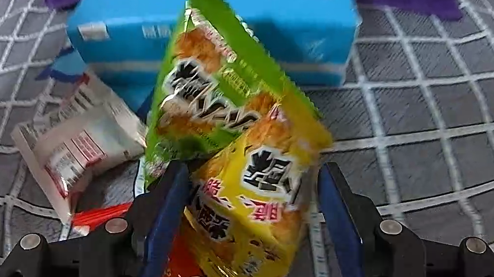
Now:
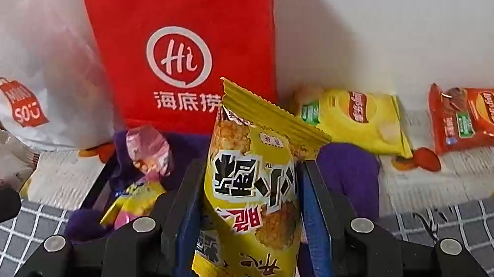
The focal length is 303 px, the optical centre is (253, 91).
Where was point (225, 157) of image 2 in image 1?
moved
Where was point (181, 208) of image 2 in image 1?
on the gripper
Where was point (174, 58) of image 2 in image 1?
out of view
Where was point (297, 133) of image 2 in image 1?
moved
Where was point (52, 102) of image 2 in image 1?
out of view
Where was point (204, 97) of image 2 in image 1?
out of view
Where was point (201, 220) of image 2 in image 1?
on the gripper
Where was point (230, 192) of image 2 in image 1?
moved
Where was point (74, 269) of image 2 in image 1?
on the gripper
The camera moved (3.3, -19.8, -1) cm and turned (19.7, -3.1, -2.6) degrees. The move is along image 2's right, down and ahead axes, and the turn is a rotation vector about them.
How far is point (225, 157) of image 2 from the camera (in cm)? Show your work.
In image 1: it moved, so can't triangulate
Depth by eye ≈ 9.4 cm
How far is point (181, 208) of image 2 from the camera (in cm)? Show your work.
In image 1: it moves with the camera, so can't triangulate
Depth by eye ≈ 8.6 cm
